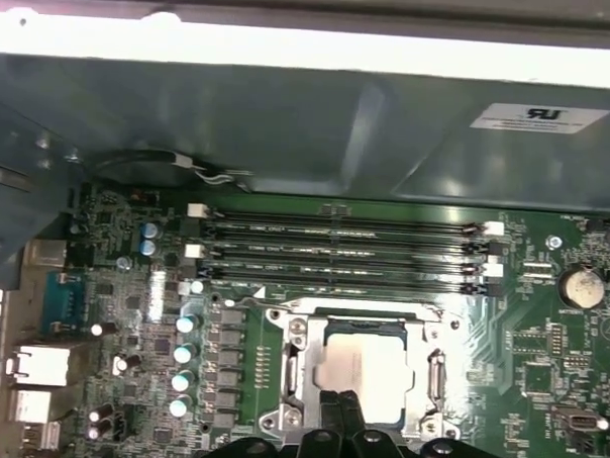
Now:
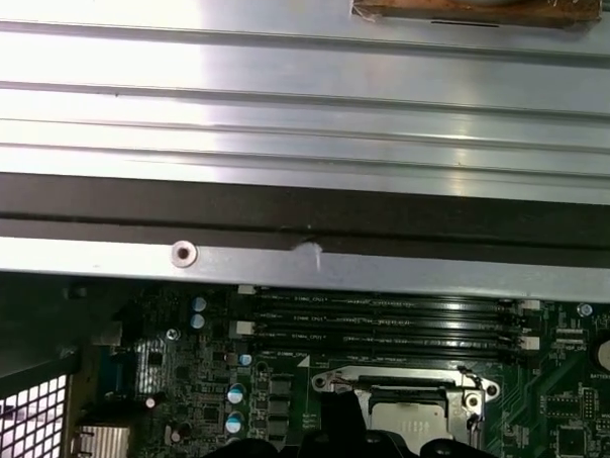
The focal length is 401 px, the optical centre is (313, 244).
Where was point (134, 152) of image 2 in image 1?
hidden
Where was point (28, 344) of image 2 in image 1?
out of view
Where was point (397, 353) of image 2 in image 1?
[355, 283]
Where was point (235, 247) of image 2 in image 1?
[81, 15]
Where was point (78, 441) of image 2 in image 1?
[15, 362]
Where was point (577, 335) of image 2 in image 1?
[545, 268]
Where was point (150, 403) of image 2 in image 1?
[98, 331]
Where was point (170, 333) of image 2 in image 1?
[120, 262]
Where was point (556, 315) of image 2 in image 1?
[524, 249]
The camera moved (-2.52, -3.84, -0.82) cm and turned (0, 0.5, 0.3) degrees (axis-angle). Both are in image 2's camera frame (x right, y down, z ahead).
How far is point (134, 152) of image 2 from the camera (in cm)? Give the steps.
Same point in image 1: hidden, so can't triangulate
Depth by eye ≈ 25.2 cm
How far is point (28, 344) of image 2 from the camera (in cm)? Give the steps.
Same point in image 1: out of view, so can't triangulate
Depth by eye ≈ 12.5 cm
